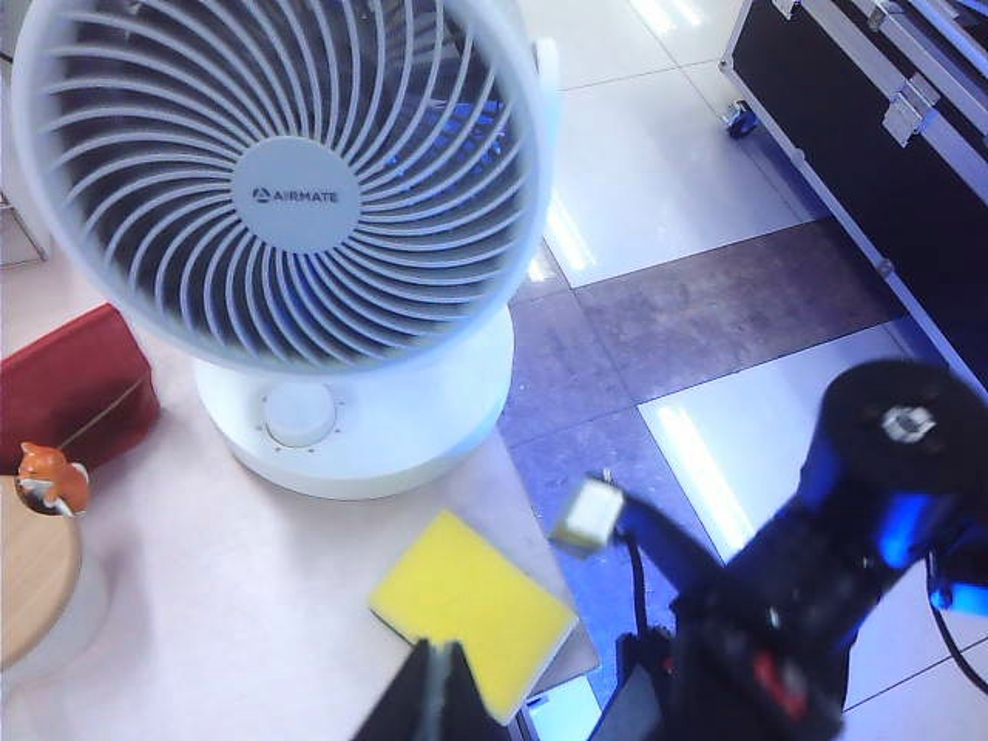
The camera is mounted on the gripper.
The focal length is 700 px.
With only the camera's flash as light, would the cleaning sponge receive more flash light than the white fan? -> no
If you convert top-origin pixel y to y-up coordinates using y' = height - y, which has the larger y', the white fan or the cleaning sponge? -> the white fan
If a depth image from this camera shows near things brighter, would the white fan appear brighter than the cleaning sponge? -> yes
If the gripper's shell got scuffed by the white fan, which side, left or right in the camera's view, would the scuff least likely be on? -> right
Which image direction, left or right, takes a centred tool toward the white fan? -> left
